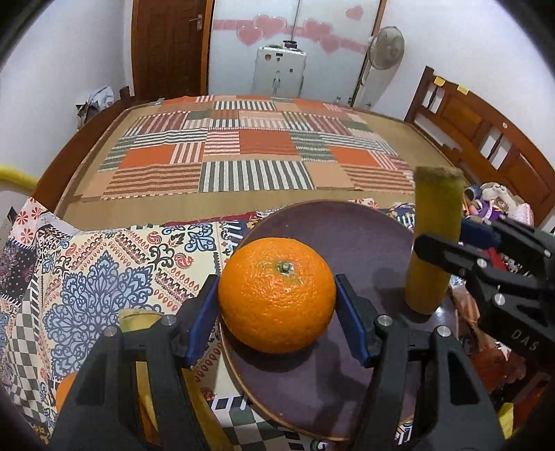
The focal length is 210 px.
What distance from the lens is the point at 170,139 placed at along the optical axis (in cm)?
62.1

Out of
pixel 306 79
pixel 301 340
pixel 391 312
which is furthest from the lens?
pixel 306 79

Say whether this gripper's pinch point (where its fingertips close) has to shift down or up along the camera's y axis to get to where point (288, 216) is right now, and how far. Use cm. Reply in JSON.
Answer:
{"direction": "up", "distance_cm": 4.1}

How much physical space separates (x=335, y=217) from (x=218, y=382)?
16.4cm

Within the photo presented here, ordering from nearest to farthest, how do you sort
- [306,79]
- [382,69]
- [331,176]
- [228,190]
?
[228,190]
[331,176]
[382,69]
[306,79]

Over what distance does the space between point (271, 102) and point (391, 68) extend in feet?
4.194

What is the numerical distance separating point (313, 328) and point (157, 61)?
271.9 cm

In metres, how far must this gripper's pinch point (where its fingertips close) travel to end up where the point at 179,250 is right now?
0.094

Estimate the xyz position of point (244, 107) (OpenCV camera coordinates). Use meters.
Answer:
(-0.155, -0.532, 0.865)

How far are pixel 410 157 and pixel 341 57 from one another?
1.431 meters

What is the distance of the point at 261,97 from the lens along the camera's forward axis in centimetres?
99.4

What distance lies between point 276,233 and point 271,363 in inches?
3.78

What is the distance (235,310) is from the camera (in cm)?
9.1

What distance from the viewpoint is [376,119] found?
3.660 feet

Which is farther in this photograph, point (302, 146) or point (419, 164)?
point (419, 164)

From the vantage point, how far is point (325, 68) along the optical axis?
1585mm

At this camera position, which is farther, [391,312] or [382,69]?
[382,69]

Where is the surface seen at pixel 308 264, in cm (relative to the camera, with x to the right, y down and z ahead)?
(1.5, 2.0, 10.3)

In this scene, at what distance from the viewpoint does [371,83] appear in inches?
60.09

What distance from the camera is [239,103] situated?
89.2cm

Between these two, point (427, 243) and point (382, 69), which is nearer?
point (427, 243)

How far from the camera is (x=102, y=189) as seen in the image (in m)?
0.438

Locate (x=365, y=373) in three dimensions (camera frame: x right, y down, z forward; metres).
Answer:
(0.060, 0.103, 0.110)

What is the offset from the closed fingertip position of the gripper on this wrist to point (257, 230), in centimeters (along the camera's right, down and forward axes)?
(-1.5, -2.9, 3.3)

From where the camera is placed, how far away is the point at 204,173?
525 millimetres

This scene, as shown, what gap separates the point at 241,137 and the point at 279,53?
1055mm

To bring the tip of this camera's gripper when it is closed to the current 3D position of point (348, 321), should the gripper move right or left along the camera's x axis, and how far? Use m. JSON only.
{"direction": "right", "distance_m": 0.032}
